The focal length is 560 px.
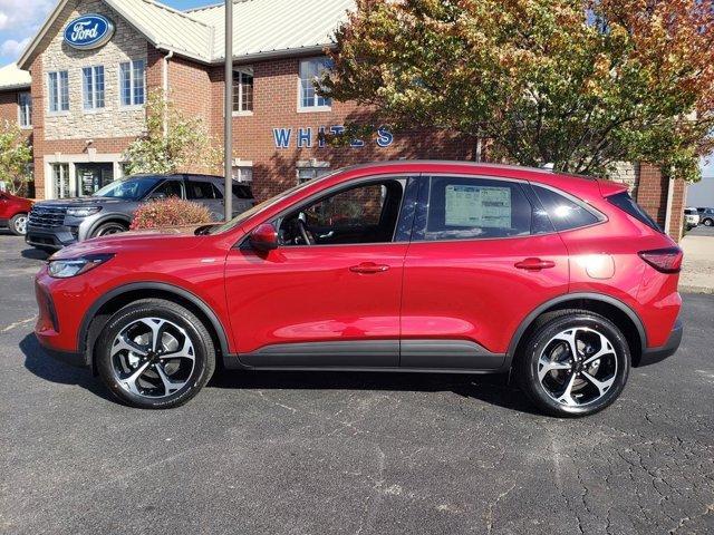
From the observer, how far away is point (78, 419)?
11.7ft

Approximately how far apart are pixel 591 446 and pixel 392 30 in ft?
23.5

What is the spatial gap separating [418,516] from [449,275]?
1492mm

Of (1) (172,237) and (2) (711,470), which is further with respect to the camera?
(1) (172,237)

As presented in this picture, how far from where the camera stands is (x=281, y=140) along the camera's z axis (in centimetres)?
1698

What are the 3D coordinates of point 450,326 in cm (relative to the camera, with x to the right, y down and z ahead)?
(60, 38, 360)

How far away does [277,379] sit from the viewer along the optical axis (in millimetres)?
4367

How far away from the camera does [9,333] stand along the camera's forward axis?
551 cm

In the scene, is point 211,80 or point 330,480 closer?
point 330,480

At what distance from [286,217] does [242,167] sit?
48.8 ft

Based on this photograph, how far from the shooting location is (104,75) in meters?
19.3

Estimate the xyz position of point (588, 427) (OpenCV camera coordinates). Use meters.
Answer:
(1.52, 1.05, 3.65)

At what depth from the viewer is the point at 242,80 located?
1802 centimetres

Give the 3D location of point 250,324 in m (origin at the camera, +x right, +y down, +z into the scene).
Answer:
(-0.70, 0.38, 3.64)

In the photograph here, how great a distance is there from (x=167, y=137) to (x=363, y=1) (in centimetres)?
877

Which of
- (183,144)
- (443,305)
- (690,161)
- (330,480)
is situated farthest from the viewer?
(183,144)

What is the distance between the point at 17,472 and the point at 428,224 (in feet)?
8.96

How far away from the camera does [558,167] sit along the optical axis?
8945 mm

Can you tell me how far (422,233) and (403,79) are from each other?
5979mm

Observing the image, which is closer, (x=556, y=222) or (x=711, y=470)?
(x=711, y=470)

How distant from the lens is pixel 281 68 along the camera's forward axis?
16828mm

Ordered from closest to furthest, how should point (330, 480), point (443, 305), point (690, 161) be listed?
point (330, 480), point (443, 305), point (690, 161)

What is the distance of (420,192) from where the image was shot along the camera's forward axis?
3.72 m
